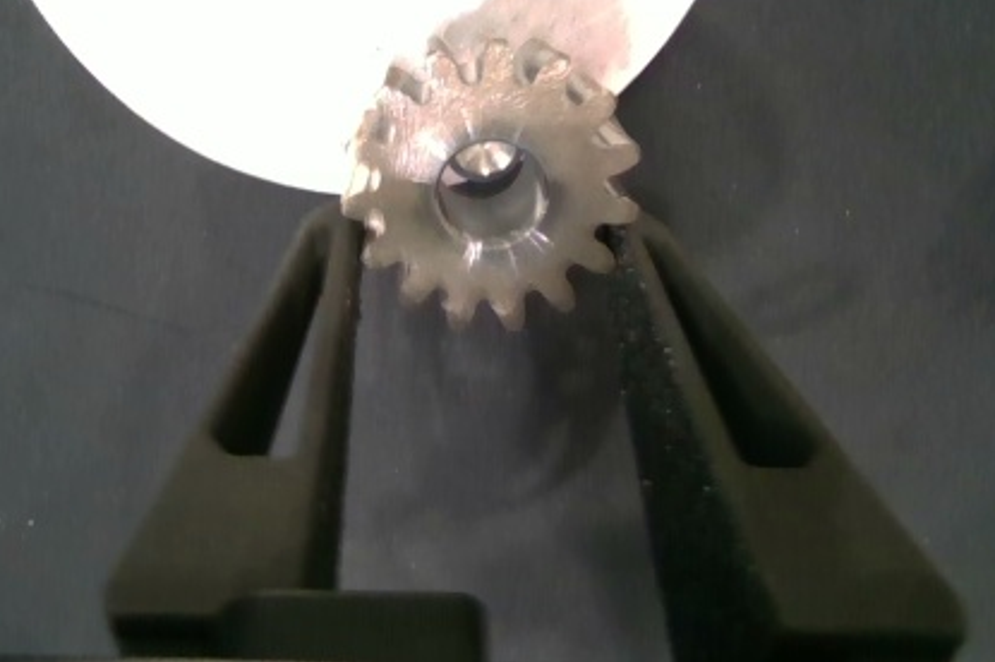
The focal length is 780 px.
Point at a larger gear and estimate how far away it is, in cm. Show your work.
Location: (519, 116)
Endpoints: (440, 288), (557, 54)
Apparent size = √((557 - 440)² + (288 - 54)²) = 262 px
True size ≈ 3.9 cm
Distance from the camera = focal length × true size / apparent size = 780 × 3.9 / 262 = 11.6 cm
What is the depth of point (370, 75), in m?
0.155
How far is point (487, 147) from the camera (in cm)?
12.4
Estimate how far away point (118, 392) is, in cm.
19.0
